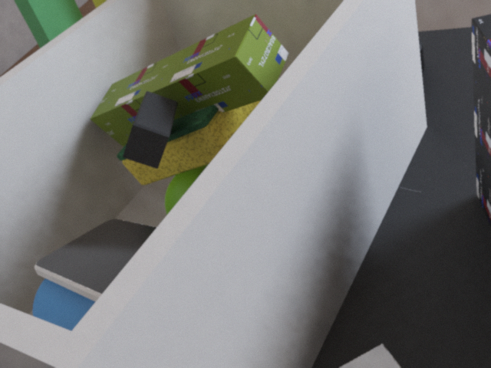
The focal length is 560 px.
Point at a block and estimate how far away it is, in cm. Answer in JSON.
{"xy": [150, 130], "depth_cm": 36.5}
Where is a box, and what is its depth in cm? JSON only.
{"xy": [199, 77], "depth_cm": 39.0}
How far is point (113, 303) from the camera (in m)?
0.208
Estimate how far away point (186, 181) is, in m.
0.439
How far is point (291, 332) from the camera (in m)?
0.326
